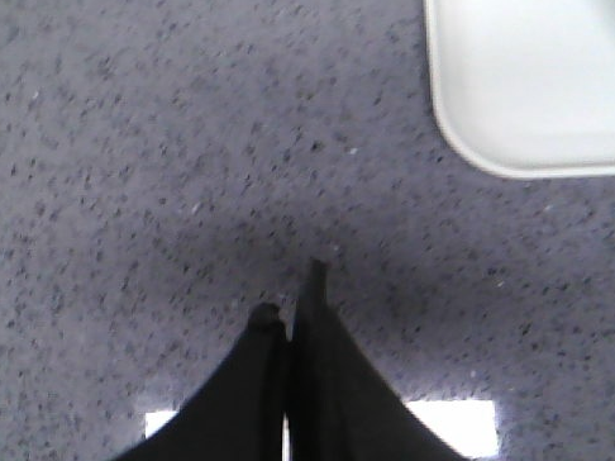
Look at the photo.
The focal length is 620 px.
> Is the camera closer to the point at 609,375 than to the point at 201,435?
No
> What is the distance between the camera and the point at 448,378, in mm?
Roughly 244 mm
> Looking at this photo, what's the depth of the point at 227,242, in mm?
Roughly 257 mm
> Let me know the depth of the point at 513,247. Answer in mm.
Roughly 248 mm
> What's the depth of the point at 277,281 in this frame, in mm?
Roughly 254 mm
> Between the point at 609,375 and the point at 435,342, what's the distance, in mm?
Roughly 66 mm
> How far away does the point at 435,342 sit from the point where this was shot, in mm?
Roughly 246 mm
